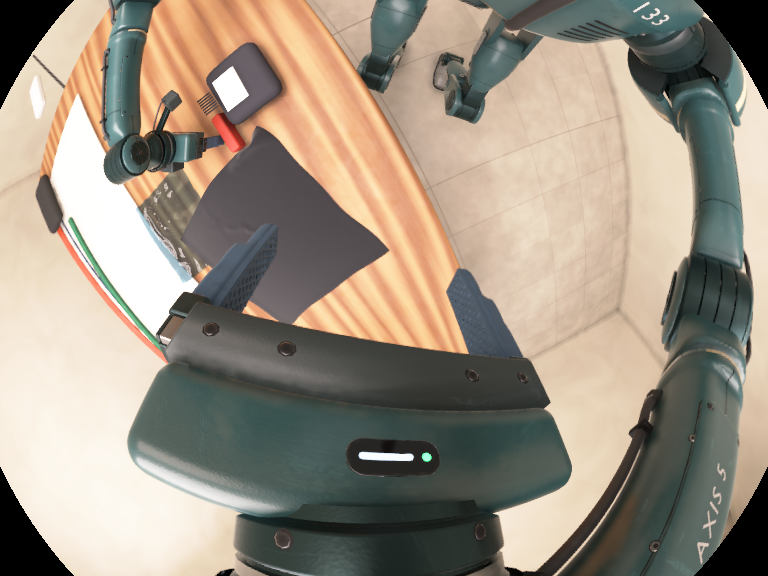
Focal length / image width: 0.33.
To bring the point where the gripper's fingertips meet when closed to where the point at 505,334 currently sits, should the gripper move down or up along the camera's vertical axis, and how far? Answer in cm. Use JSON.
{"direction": "down", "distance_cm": 3.9}

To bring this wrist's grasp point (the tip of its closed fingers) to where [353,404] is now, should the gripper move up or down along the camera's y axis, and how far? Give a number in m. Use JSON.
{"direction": "down", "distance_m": 0.042}

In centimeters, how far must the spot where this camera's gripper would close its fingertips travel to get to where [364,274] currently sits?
43.2

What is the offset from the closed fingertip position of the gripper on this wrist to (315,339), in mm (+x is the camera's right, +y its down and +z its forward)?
(-8, 30, -89)

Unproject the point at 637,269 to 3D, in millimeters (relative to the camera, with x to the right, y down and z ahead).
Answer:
(2028, -148, 1317)

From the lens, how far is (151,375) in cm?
146.3

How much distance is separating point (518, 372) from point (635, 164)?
1.962 meters

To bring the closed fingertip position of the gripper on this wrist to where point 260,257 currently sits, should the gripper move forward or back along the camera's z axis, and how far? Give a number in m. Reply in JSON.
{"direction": "back", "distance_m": 0.037}

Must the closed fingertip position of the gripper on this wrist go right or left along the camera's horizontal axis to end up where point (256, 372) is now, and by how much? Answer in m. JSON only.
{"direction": "left", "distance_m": 0.018}

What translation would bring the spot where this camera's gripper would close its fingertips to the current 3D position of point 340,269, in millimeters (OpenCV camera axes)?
(-89, -25, 419)

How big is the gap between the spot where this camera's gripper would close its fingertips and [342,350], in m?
0.095

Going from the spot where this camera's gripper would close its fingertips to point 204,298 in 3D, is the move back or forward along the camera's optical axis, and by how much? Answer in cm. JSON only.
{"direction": "back", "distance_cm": 8.0}

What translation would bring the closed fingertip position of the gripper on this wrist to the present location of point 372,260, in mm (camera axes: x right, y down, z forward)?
(-16, -44, 408)

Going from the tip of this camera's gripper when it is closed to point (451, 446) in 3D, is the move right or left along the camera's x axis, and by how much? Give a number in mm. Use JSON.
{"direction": "right", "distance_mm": 24}

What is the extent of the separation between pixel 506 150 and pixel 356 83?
3.376 feet

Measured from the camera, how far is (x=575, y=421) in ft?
4.591

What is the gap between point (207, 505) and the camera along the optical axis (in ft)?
4.104

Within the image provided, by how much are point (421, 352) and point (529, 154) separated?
1435 millimetres

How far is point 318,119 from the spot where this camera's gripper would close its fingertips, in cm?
38.5

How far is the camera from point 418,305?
64.2 centimetres
